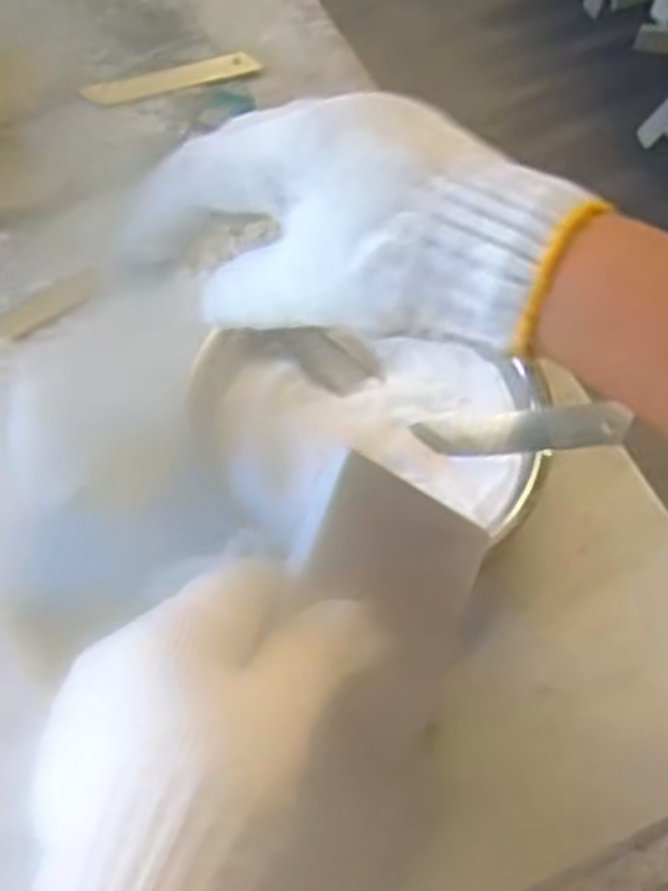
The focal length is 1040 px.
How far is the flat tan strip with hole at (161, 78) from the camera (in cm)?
58.5
